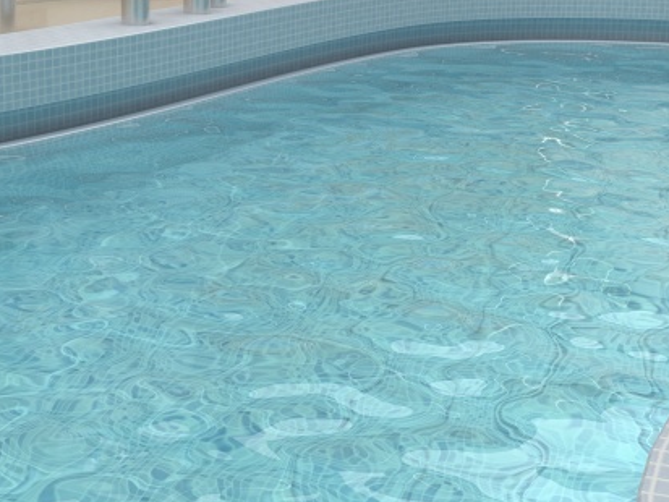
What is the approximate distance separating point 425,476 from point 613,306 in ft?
3.71

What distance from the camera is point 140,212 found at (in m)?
4.26

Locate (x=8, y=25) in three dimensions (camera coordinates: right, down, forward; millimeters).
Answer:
(-1335, -927, 5788)

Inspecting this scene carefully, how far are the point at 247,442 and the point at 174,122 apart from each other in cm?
295

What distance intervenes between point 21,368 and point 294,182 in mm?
1790

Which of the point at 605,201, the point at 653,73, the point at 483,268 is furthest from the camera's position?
the point at 653,73

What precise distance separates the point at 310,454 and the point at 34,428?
0.54 meters

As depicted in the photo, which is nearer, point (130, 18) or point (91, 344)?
point (91, 344)

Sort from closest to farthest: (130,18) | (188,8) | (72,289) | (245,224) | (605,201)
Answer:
(72,289) → (245,224) → (605,201) → (130,18) → (188,8)

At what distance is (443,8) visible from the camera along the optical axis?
7.47 meters

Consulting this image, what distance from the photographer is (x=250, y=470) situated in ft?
8.62

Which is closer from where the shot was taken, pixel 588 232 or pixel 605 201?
pixel 588 232

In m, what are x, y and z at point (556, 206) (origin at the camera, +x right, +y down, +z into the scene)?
(0.68, -0.14, 4.51)

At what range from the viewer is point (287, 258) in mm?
3883

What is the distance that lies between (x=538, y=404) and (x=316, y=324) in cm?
62

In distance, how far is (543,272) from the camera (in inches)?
152

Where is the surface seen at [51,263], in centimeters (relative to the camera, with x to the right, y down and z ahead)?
(-75, 3, 376)

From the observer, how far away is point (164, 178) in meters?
4.66

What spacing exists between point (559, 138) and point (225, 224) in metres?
1.77

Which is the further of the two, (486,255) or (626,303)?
(486,255)

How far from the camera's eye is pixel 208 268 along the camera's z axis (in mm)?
3772

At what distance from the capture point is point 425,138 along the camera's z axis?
17.7ft

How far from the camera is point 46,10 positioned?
6.59m
